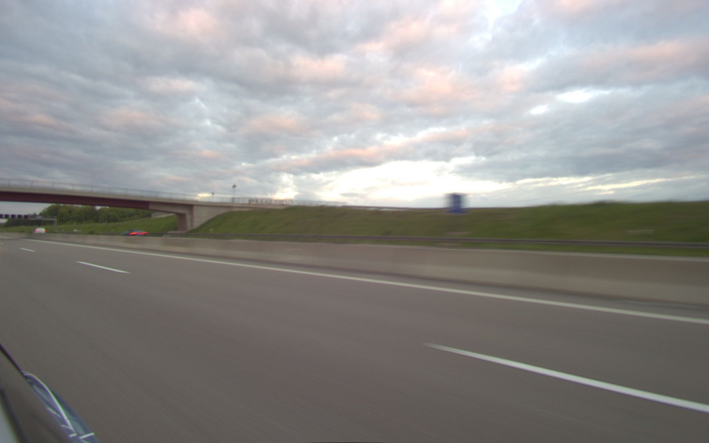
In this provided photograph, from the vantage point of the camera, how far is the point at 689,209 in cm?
2499

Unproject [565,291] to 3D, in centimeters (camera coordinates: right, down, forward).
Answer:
(458, 147, 781)

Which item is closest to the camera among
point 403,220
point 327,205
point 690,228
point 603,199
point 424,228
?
point 690,228

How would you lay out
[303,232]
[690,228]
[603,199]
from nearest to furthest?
[690,228] → [603,199] → [303,232]

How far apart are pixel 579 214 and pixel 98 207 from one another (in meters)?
66.8

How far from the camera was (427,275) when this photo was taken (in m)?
9.98

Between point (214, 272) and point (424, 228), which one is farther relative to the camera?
point (424, 228)

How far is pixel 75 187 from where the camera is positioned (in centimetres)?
5656

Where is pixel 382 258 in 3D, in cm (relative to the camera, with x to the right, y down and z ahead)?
(103, 114, 1124)

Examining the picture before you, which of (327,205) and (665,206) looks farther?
(327,205)

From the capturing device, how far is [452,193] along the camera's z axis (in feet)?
105

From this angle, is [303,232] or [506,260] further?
[303,232]

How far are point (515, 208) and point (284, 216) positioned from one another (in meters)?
34.1

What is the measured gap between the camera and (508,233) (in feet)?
100

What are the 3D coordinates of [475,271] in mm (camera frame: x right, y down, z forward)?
(3166, 1239, 9257)

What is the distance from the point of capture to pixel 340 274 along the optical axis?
11294 mm

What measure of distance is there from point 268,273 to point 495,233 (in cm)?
2451

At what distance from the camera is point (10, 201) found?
52.0 metres

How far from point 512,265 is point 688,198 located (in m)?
26.9

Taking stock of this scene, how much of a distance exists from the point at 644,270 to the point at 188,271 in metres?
12.3

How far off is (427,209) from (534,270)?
40.1 m

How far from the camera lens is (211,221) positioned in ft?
232

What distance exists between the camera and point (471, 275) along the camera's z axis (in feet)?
30.2
